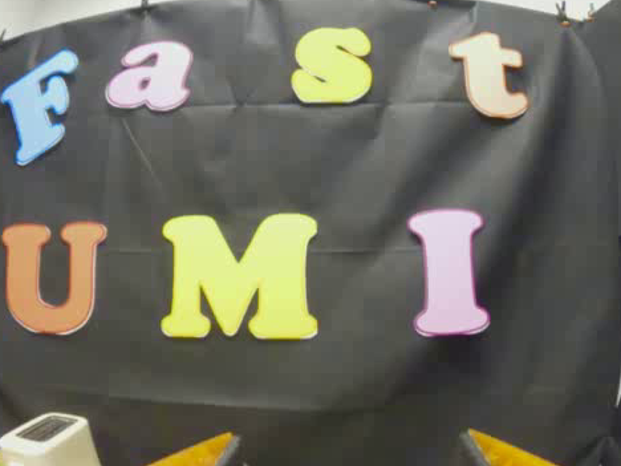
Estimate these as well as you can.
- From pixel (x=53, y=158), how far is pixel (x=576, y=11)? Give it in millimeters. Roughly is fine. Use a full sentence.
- The distance of pixel (x=53, y=158) from pixel (x=576, y=11) is about 1636 mm.
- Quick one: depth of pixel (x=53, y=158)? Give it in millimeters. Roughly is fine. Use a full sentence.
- In camera coordinates, pixel (x=53, y=158) has a depth of 983 mm.
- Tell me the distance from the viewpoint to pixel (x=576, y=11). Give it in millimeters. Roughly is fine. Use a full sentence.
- The camera is separated from pixel (x=576, y=11) by 1014 mm.
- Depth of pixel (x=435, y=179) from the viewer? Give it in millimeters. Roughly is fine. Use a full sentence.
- From where the picture was taken, pixel (x=435, y=179) is about 928 mm away.
